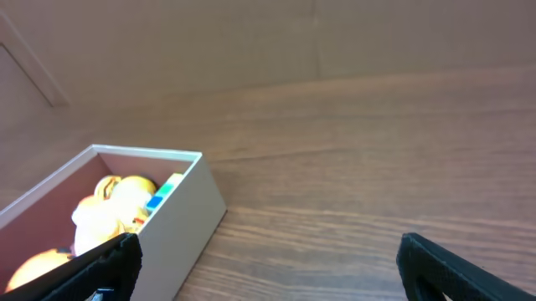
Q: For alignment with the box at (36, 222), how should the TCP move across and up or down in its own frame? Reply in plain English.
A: It's 271 mm left and 139 mm down in the gripper's frame.
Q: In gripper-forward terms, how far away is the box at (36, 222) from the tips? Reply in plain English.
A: 178 mm.
